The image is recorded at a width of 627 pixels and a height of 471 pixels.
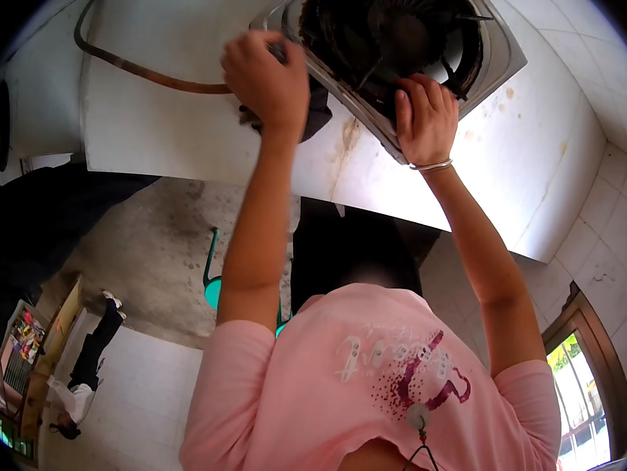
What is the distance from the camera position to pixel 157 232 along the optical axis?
137.7 cm

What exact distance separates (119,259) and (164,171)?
6.822 feet

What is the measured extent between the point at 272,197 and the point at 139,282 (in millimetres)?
2173

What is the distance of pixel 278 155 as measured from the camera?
0.244m

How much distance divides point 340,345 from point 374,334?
35 millimetres

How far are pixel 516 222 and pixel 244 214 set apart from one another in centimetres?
68.6

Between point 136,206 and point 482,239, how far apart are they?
5.311ft

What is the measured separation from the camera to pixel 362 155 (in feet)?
1.373

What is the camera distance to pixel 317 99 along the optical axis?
1.117ft

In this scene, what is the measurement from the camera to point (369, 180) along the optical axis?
44.3 centimetres

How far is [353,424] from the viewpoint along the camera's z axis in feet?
0.496

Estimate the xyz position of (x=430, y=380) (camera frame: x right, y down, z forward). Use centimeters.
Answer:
(10.4, 12.7, 16.8)

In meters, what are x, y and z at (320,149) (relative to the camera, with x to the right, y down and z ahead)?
(0.011, -0.151, 0.409)

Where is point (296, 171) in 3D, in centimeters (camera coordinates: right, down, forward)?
(-3.1, -11.6, 43.1)

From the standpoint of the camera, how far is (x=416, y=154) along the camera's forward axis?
274 mm

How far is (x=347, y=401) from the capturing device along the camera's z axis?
172 millimetres

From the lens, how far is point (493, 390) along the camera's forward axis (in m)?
0.159
